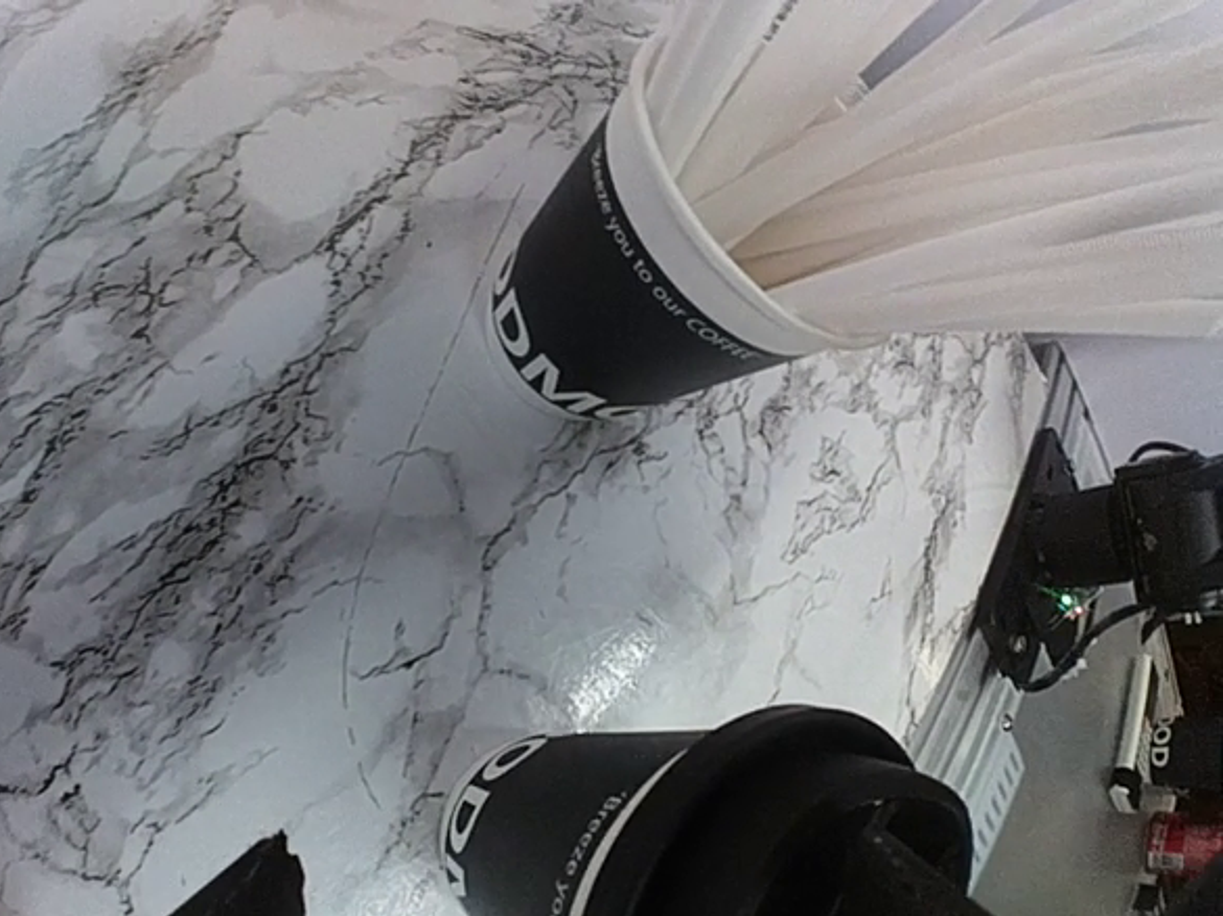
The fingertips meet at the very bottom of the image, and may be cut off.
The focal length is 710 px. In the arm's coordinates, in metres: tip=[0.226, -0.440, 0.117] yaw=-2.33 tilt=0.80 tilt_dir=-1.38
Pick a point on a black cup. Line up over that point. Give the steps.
Black cup: at (634, 866)
Where the gripper would land: (573, 883)
Gap right in the picture: about 0.006 m
Gap up in the picture: about 0.003 m
Picture right, in the arm's axes = (cos(yaw), sin(yaw)) = (cos(-2.33), sin(-2.33)) = (-0.688, -0.725)
Picture up, in the arm's axes = (-sin(yaw), cos(yaw)) = (0.725, -0.688)
Move = gap right * picture right + gap up * picture up = 0.006 * (-0.688, -0.725) + 0.003 * (0.725, -0.688) = (-0.002, -0.006) m
Target = tip + move = (0.226, -0.440) + (-0.002, -0.006) = (0.224, -0.446) m
Distance to move = sqrt((-0.002)^2 + (-0.006)^2) = 0.006 m
Lined up to begin with (within 0.02 m)? 0.006 < 0.02, so yes
